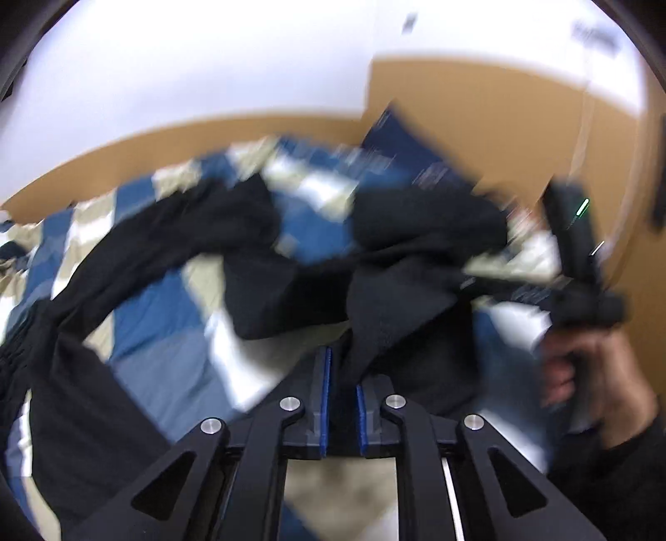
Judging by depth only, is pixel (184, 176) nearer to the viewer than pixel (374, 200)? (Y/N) N.
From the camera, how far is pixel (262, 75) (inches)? 30
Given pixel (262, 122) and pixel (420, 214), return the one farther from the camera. pixel (262, 122)
